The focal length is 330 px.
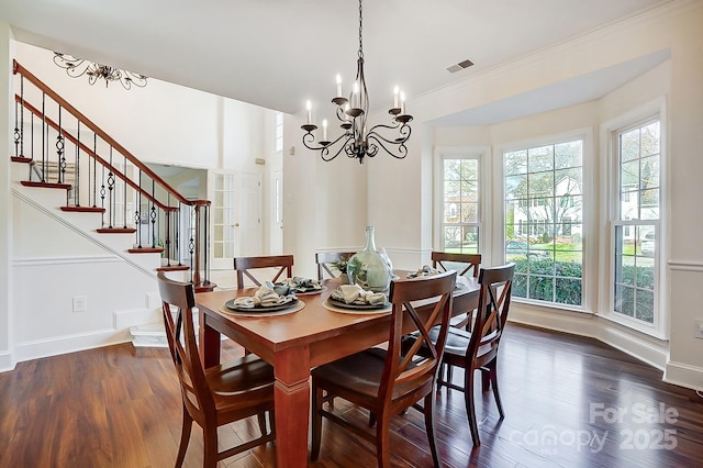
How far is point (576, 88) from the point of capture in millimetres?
3049

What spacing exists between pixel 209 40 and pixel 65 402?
9.38 feet

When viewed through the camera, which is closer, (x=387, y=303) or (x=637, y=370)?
(x=387, y=303)

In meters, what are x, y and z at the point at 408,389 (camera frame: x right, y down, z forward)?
(0.25, 0.69, 1.48)

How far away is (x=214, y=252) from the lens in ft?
21.7

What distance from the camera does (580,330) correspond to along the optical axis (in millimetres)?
3498

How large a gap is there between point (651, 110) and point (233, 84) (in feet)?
12.8

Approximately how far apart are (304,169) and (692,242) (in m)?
3.74

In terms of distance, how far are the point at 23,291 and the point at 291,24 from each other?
3.23 meters

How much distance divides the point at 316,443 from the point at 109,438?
1150mm

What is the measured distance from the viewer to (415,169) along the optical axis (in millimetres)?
4105

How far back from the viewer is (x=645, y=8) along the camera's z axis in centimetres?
240

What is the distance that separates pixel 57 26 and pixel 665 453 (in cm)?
482

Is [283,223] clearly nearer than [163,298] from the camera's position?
No

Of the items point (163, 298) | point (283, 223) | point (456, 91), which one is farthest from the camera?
point (283, 223)

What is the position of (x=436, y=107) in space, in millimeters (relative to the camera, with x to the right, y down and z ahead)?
(989, -1474, 3863)

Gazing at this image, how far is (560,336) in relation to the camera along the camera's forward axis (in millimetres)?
3439

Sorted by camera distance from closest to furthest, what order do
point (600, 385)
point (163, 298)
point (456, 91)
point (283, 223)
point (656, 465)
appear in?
point (163, 298) < point (656, 465) < point (600, 385) < point (456, 91) < point (283, 223)

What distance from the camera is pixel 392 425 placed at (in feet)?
6.30

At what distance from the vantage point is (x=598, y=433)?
1.85 metres

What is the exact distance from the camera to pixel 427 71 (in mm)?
3373

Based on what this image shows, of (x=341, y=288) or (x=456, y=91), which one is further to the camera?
(x=456, y=91)

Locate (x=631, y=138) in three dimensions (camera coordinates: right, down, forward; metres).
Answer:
(2.63, -0.89, 3.12)
